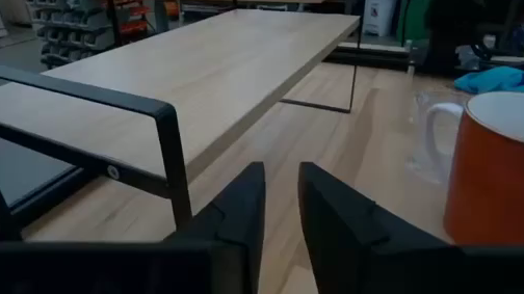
remaining end effector advance to the orange-brown mug located at (517, 196) ... 4.3 inches
wrist-cam fingertip alignment to the orange-brown mug located at (517, 196) ... 6.9 inches to the right, then 2.9 inches down
